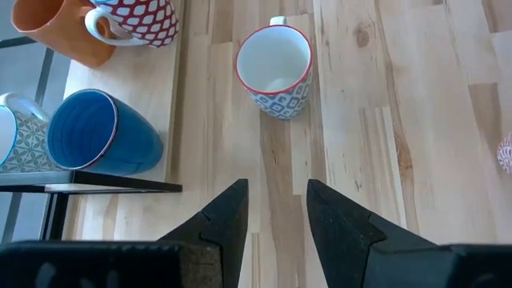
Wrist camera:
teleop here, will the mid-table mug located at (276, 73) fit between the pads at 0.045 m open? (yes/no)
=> no
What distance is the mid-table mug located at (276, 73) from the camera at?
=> Depth: 0.360 m.
